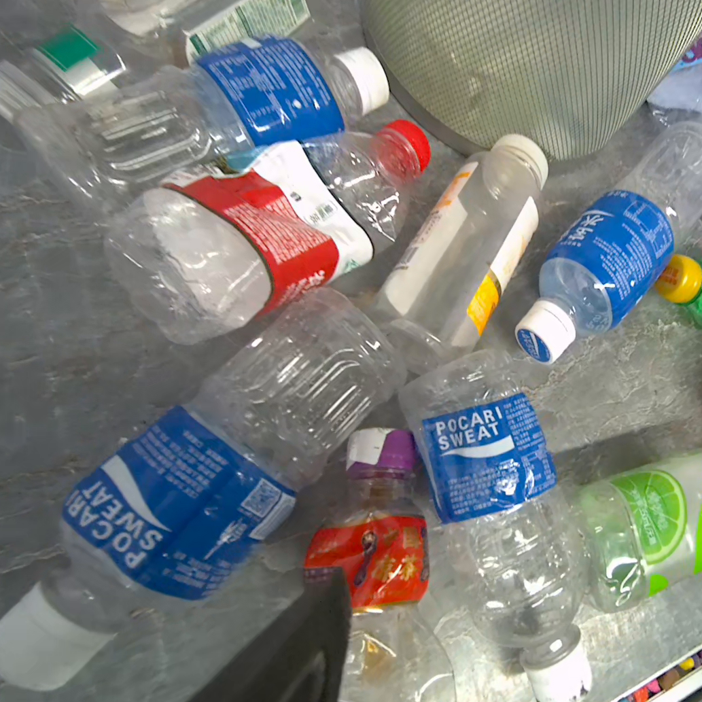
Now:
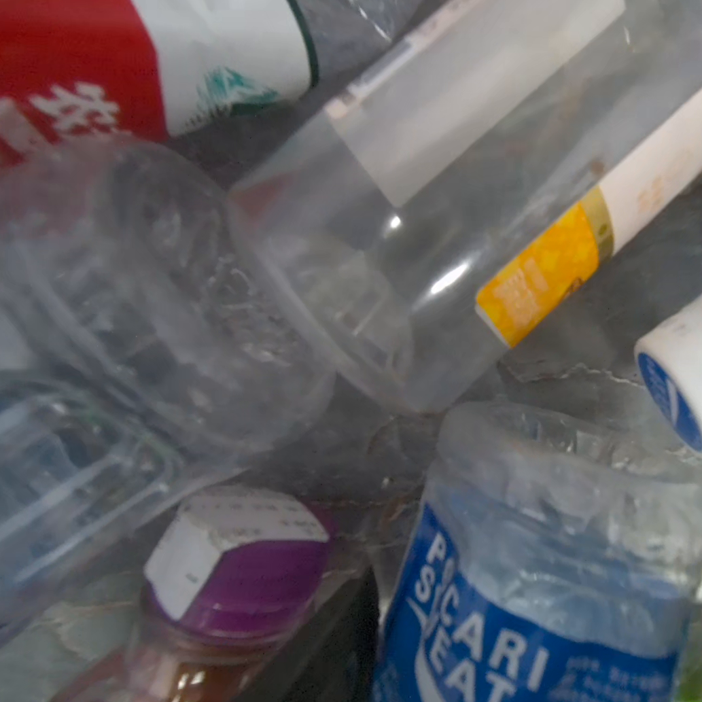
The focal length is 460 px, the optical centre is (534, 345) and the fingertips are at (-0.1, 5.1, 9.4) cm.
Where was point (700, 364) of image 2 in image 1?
[541, 324]
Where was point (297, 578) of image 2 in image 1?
[412, 446]
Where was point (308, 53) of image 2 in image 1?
[372, 250]
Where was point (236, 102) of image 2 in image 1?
[350, 269]
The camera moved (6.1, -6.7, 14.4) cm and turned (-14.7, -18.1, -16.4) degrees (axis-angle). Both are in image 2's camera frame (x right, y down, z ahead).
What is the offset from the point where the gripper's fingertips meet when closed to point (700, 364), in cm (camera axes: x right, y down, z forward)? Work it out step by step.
Same point in image 1: (541, 324)
Lens distortion: small
With the camera's turn undone = (541, 324) rotated by (14.7, 18.1, 16.4) degrees = (720, 223)
Disparity in y = 223 − 364 = -141 px
Pixels from centre = 223 − 345 = -122 px
Depth = (focal length × move down − pixels from centre × move ahead) / disparity = (460 × (-6.7) − (-122) × 14.4) / (-141) = (-3082 − (-1756.8)) / (-141) = -1325.2 / (-141) = 9.4 cm
Right of the camera = (x − centre x) × depth / focal length = (700 − 534) × 9.4 / 460 = 3.4 cm
Down from the camera = (y − centre y) × depth / focal length = (364 − 345) × 9.4 / 460 = 0.4 cm
Offset = (right, down, depth) − fingertips = (3.4, 0.4, 9.4) − (-0.1, 5.1, 9.4) = (3.5, -4.7, 0.0) cm
Between the fingers? no
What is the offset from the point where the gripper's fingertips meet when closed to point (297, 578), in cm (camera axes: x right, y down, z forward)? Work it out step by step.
Same point in image 1: (412, 446)
Lens distortion: small
With the camera's turn undone = (412, 446) rotated by (14.7, 18.1, 16.4) degrees = (554, 309)
Disparity in y = 309 − 578 = -269 px
Pixels from centre = 309 − 345 = -36 px
Depth = (focal length × move down − pixels from centre × move ahead) / disparity = (460 × (-6.7) − (-36) × 14.4) / (-269) = (-3082 − (-518.4)) / (-269) = -2563.6 / (-269) = 9.5 cm
Right of the camera ≈ -4.9 cm
Down from the camera ≈ 4.5 cm
Offset = (right, down, depth) − fingertips = (-4.9, 4.5, 9.5) − (-0.1, 5.1, 9.4) = (-4.8, -0.6, 0.1) cm
Between the fingers? maybe
